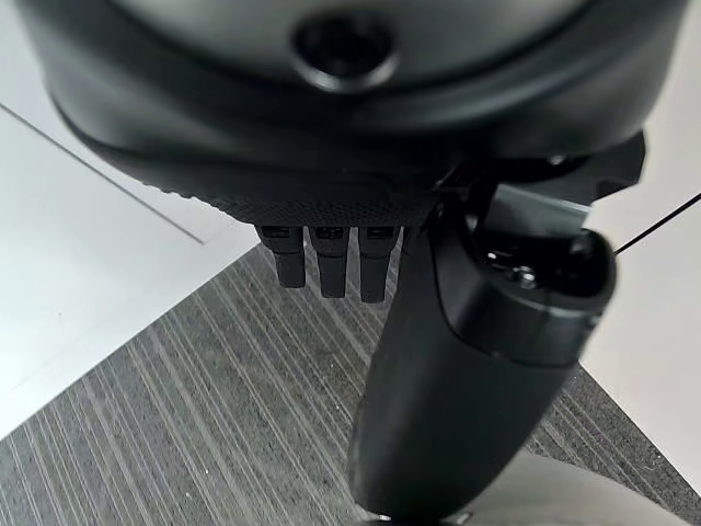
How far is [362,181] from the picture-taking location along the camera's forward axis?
6.2 centimetres

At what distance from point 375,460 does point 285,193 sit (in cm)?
6.8

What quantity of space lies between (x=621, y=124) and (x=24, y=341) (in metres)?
0.683

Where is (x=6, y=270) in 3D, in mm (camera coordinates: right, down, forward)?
(-412, -9, 373)

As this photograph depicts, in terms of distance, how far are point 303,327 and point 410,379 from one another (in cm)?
52.7

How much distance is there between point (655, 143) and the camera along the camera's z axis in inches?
7.89

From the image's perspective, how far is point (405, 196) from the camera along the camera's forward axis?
0.067 metres

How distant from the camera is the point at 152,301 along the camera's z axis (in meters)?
0.577

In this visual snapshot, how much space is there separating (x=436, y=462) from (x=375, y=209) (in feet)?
0.192

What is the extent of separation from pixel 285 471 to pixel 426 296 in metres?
0.573

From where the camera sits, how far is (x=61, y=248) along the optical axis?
1.300 feet

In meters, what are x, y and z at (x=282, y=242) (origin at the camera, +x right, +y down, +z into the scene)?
(-0.029, -0.012, 0.115)

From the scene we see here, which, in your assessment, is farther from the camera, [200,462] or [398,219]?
[200,462]

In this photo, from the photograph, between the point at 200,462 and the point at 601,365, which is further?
the point at 200,462

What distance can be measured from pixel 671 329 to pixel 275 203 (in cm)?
37.4

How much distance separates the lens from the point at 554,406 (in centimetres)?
50.5

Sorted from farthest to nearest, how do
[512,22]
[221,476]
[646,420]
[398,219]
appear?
1. [221,476]
2. [646,420]
3. [398,219]
4. [512,22]

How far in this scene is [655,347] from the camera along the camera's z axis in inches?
13.03

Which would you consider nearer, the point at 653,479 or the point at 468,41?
the point at 468,41

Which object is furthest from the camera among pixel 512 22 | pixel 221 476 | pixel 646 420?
pixel 221 476

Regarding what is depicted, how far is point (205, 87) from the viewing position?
0.158 feet

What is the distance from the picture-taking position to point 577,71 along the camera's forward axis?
4.4 cm

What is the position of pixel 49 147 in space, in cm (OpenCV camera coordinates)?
(-30.0, -12.3, 31.0)
